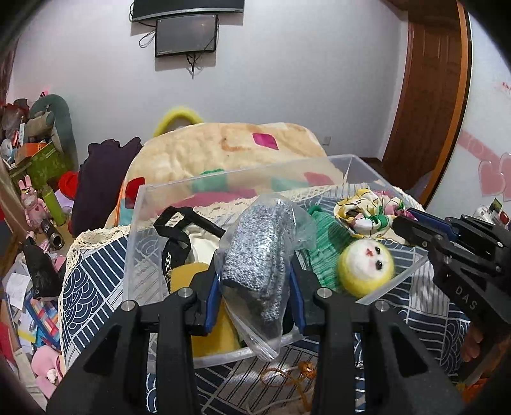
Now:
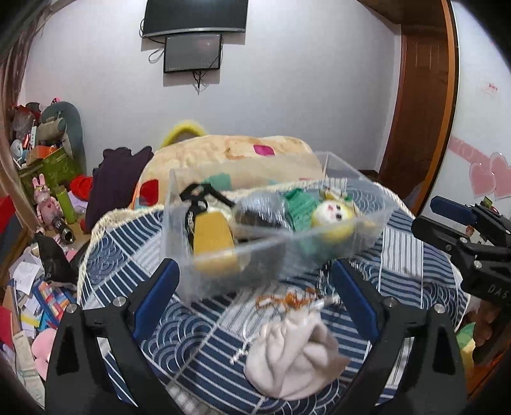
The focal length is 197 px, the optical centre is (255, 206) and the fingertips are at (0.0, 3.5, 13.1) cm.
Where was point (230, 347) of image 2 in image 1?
out of view
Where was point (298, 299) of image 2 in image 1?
[313, 367]
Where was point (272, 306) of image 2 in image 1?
[281, 377]
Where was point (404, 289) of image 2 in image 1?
[429, 333]
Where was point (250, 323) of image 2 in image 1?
[254, 396]
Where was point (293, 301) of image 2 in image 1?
[307, 371]
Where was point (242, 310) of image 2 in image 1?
[244, 381]
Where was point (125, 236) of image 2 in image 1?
[97, 267]
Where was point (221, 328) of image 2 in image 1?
[219, 398]
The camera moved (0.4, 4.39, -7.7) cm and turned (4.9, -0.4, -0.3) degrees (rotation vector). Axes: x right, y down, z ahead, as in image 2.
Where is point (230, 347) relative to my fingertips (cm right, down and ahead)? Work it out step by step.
Same point in image 1: out of view, so can't triangulate
Depth by eye ~ 14.3 cm
Right of the camera ~ -2.3 cm
Down from the camera ~ 12.8 cm
From the fingertips = (right, down, depth) - fingertips = (-2.3, 12.8, 14.3) - (0.0, 3.5, 13.1) = (-2.3, 9.3, 1.2) cm
Between the fingers? no
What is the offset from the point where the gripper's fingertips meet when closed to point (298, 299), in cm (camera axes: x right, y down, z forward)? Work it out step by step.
Same point in image 1: (313, 367)
Lens distortion: too large to triangulate
Depth by eye ~ 18.0 cm
Right of the camera ~ 4.3 cm
Down from the camera ~ 9.4 cm
From the fingertips = (right, down, depth) - fingertips = (4.3, 9.4, 18.0) - (0.0, 3.5, 13.1) = (4.3, 5.9, 4.9) cm
Between the fingers? no
